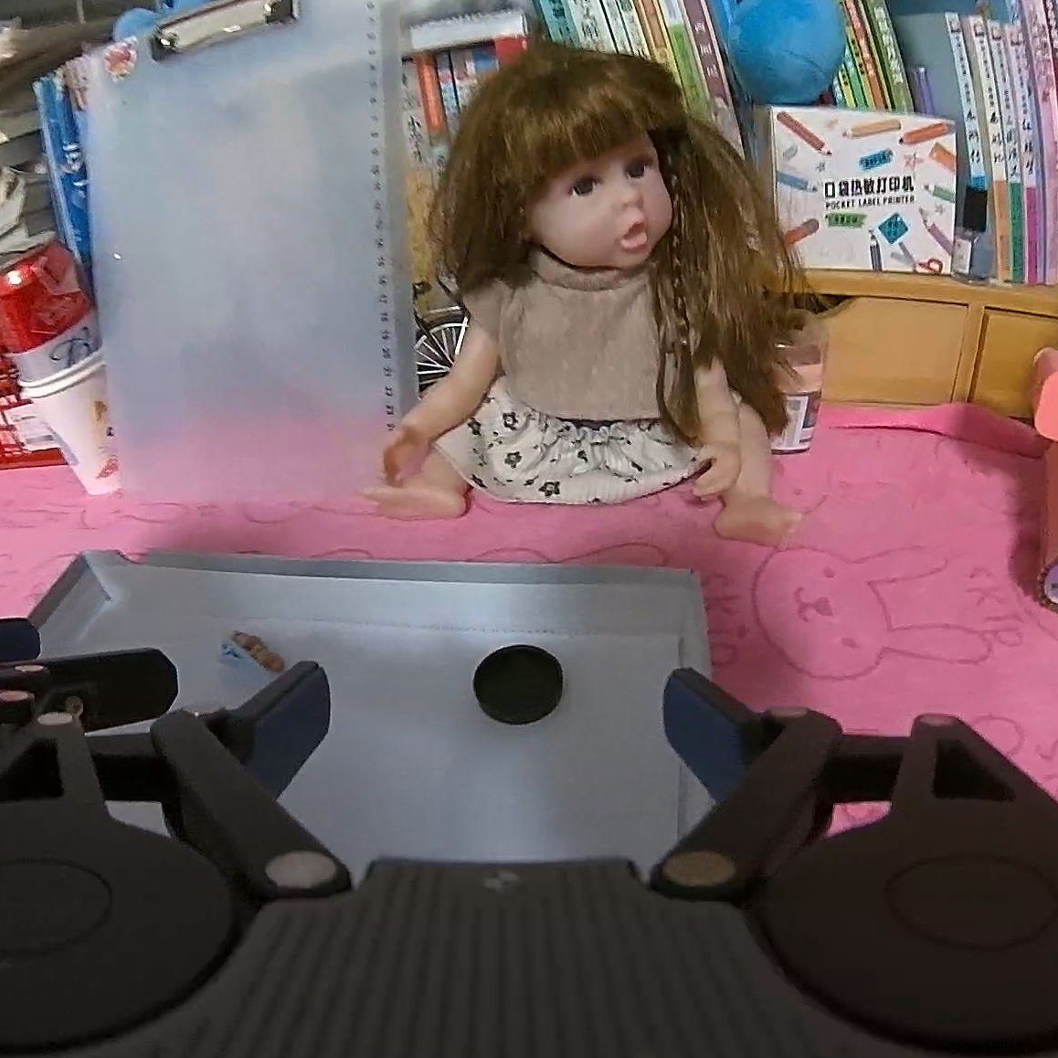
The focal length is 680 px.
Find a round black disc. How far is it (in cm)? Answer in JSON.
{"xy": [518, 681], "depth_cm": 24.9}
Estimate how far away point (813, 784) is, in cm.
7.2
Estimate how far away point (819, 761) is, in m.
0.08
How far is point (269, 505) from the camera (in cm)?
38.5
